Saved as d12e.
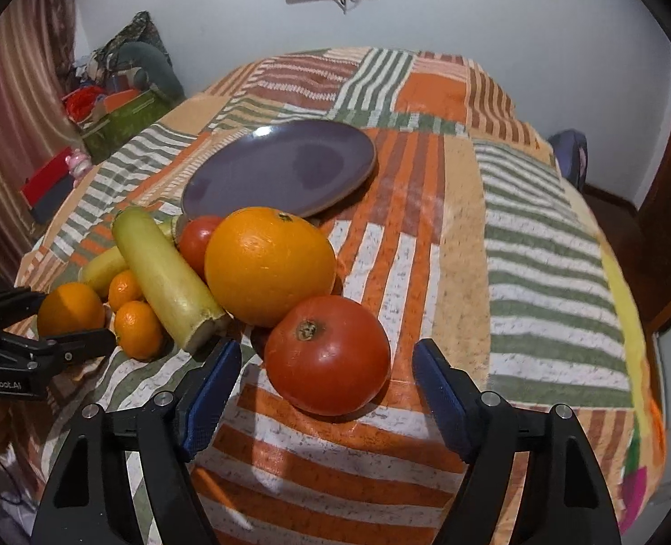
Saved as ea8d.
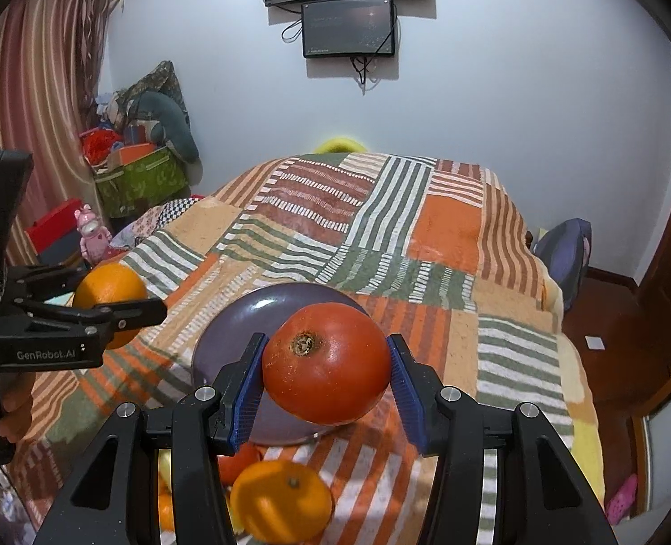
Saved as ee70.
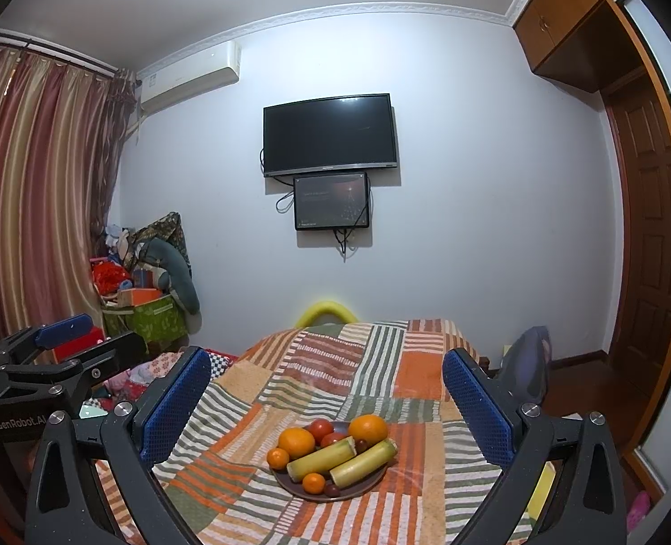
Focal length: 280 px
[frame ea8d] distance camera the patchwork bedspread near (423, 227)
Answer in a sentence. Its depth is about 442 mm.
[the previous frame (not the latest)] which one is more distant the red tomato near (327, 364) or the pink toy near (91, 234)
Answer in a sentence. The pink toy sits farther back.
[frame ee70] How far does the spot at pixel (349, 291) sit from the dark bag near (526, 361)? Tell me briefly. Approximately 1087 mm.
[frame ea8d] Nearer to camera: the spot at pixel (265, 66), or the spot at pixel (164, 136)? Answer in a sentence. The closer one is the spot at pixel (265, 66).
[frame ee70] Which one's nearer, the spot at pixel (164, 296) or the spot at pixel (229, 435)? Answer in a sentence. That's the spot at pixel (229, 435).
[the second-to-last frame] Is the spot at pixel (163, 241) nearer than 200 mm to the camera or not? no
